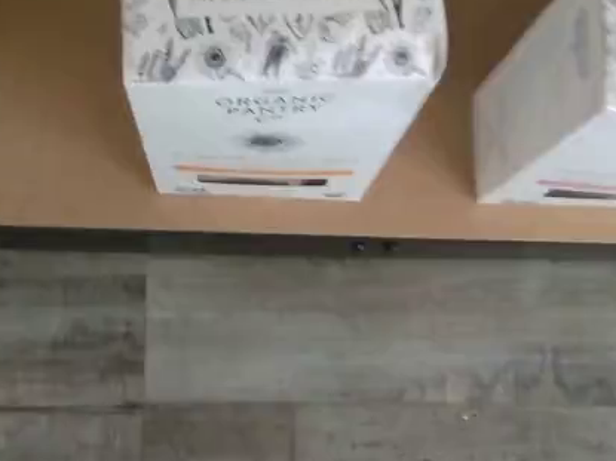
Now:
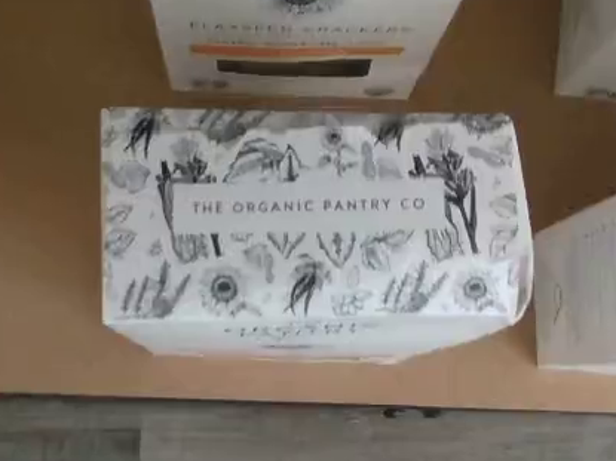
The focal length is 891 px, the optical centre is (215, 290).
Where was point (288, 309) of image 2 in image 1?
[263, 73]
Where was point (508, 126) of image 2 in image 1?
out of view
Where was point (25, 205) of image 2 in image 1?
[50, 70]
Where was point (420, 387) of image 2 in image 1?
[380, 220]
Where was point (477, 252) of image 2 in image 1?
[402, 27]
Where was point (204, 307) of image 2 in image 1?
[200, 72]
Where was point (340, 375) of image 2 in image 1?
[314, 210]
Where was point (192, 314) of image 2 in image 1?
[190, 79]
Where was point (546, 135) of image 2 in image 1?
[488, 13]
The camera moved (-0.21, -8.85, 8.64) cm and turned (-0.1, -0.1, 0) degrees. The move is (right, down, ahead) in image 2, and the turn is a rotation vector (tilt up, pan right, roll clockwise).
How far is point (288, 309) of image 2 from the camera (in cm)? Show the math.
In image 1: (263, 73)
Lens distortion: small
With the camera's turn undone = (263, 73) rotated by (0.1, 0.1, 0) degrees = (265, 71)
Disparity in y = 71 - 309 = -238 px
Pixels from centre = 71 - 290 = -219 px
Depth = (focal length · move down - pixels from centre · move ahead) / disparity = (891 · (-8.85) - (-219) · 8.64) / (-238) = (-7885.35 - (-1892.16)) / (-238) = -5993.19 / (-238) = 25.2 cm
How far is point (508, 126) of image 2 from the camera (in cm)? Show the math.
In image 1: out of view, so can't triangulate
Depth by eye ≈ 25.1 cm
